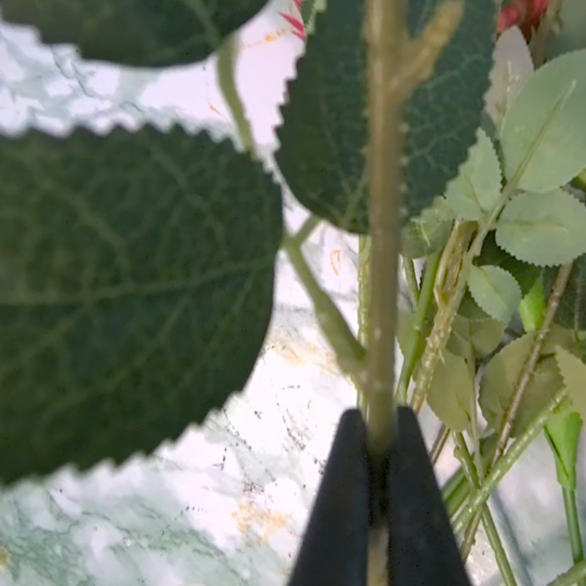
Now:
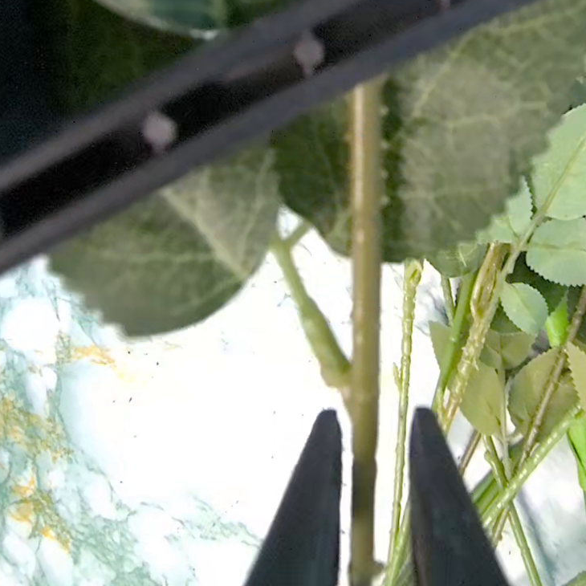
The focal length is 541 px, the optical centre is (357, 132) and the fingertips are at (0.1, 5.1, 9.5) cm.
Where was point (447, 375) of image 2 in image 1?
[411, 366]
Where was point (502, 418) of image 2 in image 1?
[473, 412]
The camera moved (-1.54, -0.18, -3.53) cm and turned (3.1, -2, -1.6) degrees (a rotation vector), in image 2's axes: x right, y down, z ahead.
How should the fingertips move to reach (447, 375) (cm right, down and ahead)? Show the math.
Match in image 1: (411, 366)
Lens distortion: small, but non-square pixels can throw off triangulation
Estimated depth ≈ 26.6 cm
Right of the camera ≈ 4.4 cm
Down from the camera ≈ 11.2 cm
Offset = (right, down, depth) - fingertips = (4.4, 11.2, 26.6) - (0.1, 5.1, 9.5) = (4.3, 6.1, 17.1) cm
Is that point where the fingertips would close? no
